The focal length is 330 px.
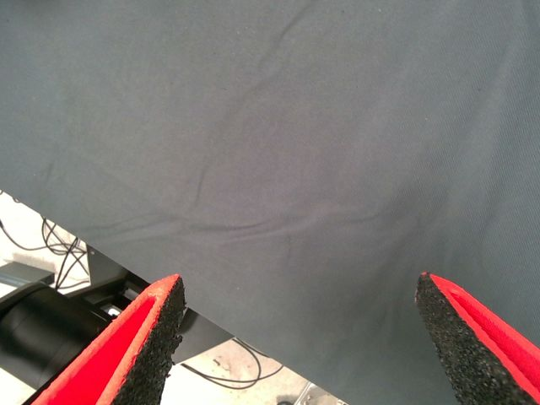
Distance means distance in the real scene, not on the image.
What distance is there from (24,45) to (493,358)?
0.321 m

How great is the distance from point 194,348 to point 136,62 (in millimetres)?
882

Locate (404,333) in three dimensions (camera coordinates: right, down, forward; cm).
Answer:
(9.3, 8.8, 22.7)

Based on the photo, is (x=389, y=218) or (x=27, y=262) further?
(x=27, y=262)

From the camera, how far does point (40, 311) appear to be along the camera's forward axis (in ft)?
1.565

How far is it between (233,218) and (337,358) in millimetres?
129

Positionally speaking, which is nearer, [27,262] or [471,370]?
[471,370]

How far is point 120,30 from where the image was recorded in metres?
0.222

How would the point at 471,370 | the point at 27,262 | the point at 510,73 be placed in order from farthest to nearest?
the point at 27,262
the point at 510,73
the point at 471,370

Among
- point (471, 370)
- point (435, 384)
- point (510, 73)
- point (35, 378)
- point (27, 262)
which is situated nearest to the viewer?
point (471, 370)

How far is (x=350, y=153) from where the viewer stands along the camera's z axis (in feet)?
0.693

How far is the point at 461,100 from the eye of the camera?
19.3 cm

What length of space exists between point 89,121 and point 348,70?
0.189 metres

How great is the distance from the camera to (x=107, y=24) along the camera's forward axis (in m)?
0.222

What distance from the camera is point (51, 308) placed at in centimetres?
48.9

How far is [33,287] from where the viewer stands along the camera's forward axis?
0.504 meters

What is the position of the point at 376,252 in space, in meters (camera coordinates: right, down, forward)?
(0.071, 0.030, 0.220)

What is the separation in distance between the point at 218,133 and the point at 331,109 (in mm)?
78

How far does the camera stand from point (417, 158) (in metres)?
0.204

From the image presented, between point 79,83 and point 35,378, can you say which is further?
point 35,378

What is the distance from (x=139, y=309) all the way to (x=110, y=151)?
196 millimetres

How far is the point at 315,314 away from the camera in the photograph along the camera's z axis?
23.7 centimetres

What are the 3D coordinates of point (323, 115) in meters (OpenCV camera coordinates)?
(0.033, -0.060, 0.209)
